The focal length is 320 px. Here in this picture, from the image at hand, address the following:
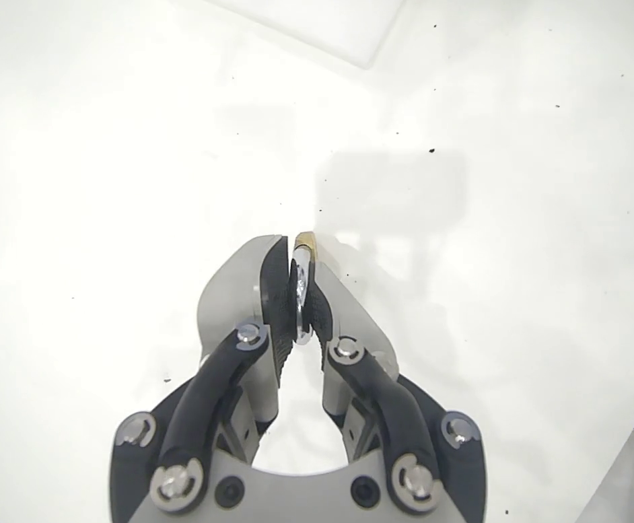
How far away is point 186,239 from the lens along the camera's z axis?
0.597 ft

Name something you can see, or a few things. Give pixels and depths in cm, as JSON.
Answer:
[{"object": "lock", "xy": [297, 292], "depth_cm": 11.4}]

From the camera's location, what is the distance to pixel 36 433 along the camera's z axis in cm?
22.7

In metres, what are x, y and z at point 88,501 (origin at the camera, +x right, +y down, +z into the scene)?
(-0.180, 0.189, 0.230)

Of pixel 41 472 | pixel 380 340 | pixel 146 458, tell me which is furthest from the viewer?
pixel 41 472

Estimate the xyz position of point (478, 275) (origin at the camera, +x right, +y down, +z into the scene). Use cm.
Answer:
(8.1, 0.7, 16.4)

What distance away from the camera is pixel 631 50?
13.8 cm

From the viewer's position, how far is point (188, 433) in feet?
0.22

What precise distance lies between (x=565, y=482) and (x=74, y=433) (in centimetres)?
32.7

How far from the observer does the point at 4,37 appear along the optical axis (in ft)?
0.59

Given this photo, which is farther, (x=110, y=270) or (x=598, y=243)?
(x=110, y=270)

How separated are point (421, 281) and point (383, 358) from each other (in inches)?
3.53

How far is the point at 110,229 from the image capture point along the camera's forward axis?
7.41 inches

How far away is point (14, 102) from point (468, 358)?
12.13 inches

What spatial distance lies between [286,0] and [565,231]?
175 millimetres

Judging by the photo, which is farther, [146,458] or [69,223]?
[69,223]

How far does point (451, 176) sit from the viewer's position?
0.518ft

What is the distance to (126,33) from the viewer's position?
0.17 m
